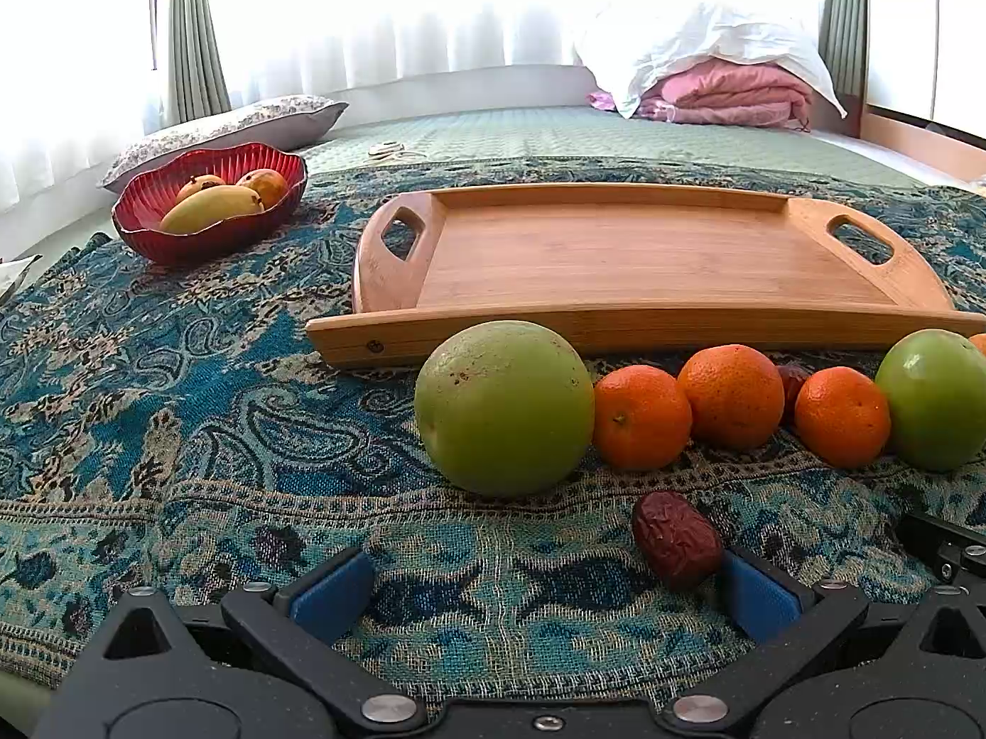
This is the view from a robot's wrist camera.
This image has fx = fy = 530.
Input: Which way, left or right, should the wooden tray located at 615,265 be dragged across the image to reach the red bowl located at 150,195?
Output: left
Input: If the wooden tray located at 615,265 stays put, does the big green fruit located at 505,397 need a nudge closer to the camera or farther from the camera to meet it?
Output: farther
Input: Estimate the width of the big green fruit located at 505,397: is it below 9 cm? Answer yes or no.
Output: Yes
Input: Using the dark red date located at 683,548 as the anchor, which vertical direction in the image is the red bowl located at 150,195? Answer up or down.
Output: up
